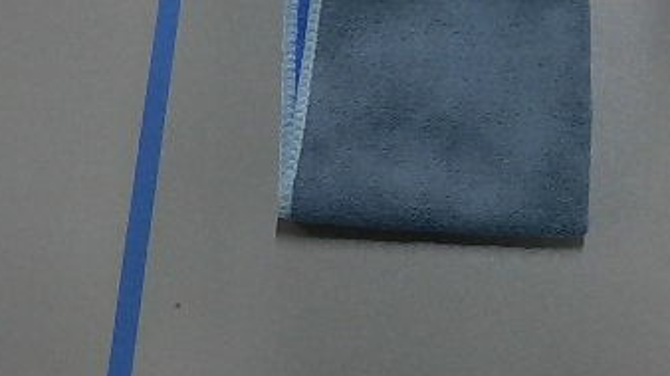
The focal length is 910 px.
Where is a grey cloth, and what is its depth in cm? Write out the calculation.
Position in the image: (439, 40)
Edge pixels: (284, 78), (589, 84)
Apparent span = √((589 - 284)² + (84 - 78)²) = 305 px
Actual span ≈ 12.8 cm
Depth = focal length · actual span / apparent span = 910 · 12.8 / 305 = 38.2 cm
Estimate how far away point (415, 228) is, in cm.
37.5
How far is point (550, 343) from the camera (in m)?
0.37
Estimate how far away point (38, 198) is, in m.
0.39
